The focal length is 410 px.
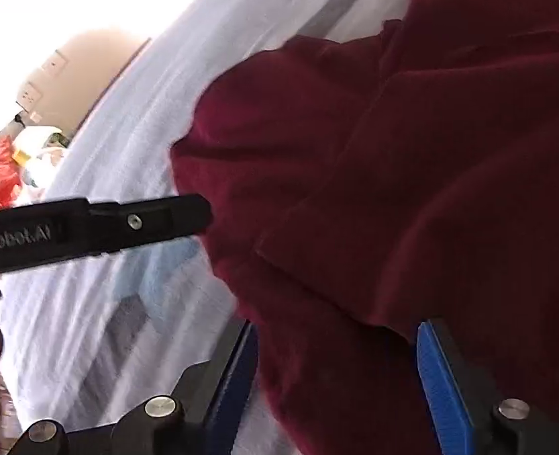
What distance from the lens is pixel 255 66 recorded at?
31.8cm

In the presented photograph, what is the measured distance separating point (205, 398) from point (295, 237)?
0.14 meters

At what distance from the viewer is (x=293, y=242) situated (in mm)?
219

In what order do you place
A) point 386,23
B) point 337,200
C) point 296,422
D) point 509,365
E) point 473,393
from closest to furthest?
point 473,393, point 509,365, point 296,422, point 337,200, point 386,23

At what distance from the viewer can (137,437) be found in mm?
71

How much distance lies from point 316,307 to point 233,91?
0.643ft

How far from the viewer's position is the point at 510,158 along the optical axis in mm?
177

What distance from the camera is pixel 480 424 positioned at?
2.78 inches

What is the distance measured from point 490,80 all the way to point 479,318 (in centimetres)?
13.3

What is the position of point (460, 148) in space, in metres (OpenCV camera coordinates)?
(0.091, -0.040, 0.193)

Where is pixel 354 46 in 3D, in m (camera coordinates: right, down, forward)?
(0.053, -0.133, 0.283)

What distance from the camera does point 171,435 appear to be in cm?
7.6

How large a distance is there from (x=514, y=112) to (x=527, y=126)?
0.036 feet

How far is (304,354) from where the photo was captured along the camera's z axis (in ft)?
0.60

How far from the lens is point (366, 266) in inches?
7.54

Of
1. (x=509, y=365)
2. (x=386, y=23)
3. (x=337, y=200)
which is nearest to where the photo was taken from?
(x=509, y=365)

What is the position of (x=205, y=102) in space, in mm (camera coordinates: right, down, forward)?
(-62, -101, 326)

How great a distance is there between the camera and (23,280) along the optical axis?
17.66 inches

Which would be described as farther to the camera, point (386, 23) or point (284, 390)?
point (386, 23)

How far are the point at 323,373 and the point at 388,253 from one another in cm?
6.3

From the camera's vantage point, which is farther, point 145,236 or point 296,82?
point 296,82

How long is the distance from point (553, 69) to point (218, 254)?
0.22m
